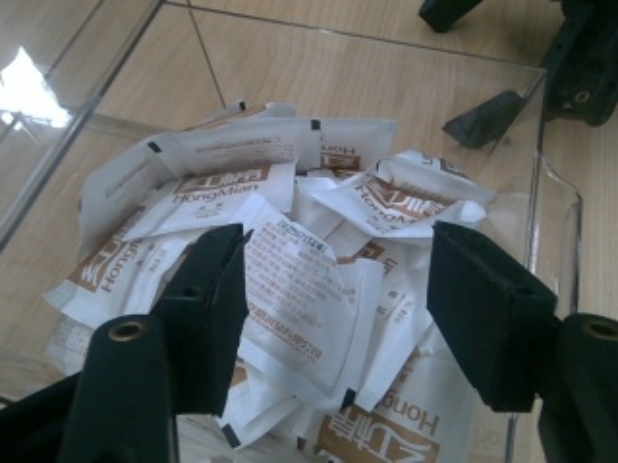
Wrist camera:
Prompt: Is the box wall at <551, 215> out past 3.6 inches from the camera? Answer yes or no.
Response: yes

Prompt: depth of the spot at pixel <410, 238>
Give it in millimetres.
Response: ~137 millimetres

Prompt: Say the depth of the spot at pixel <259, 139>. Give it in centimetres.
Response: ~17.5 centimetres

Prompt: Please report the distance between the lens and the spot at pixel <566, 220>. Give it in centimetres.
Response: ~12.5 centimetres

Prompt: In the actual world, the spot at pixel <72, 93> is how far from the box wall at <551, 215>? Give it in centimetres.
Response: ~28.9 centimetres

